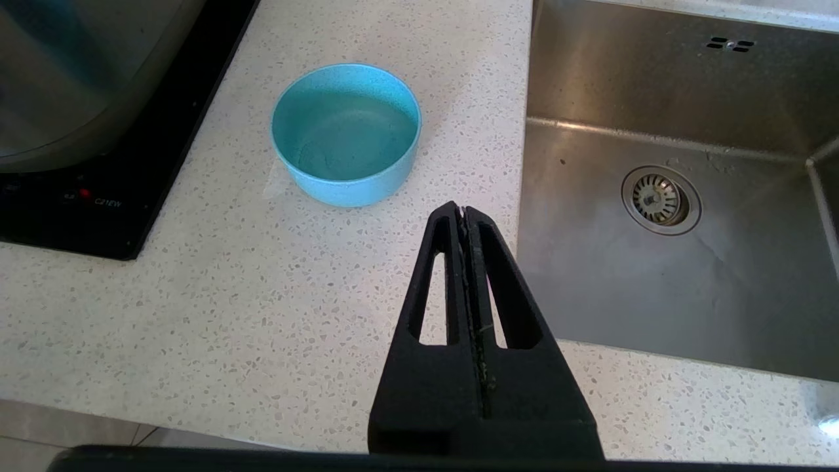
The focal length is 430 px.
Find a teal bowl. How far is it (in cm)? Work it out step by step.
Pixel: (348, 118)
Endpoints: (329, 203), (359, 64)
Size in the image = √((359 - 329)² + (203 - 64)²) = 142 px
True size ≈ 11.1 cm
Distance = focal length · true size / size in the image = 430 · 11.1 / 142 = 33.6 cm
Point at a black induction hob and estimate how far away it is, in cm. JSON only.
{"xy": [80, 208], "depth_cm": 32.4}
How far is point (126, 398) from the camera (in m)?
0.269
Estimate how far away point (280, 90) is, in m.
0.380
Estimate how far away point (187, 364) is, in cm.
27.9
